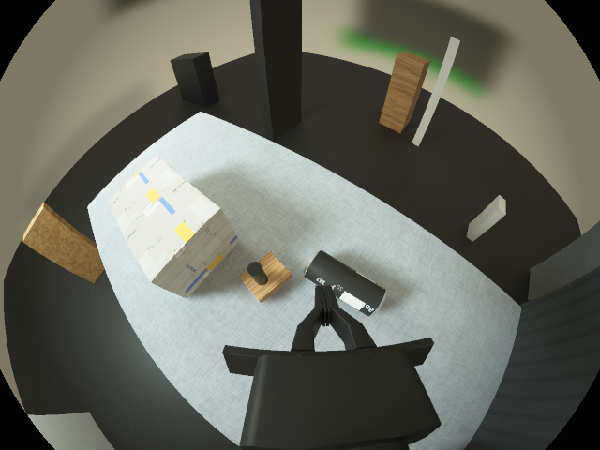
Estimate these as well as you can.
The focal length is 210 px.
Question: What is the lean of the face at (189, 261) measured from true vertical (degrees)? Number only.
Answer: 0

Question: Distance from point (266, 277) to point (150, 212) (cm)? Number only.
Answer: 23.0

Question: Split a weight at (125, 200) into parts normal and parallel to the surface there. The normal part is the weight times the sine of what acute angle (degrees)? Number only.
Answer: 90

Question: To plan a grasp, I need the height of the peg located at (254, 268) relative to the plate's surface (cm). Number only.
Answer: 5.8

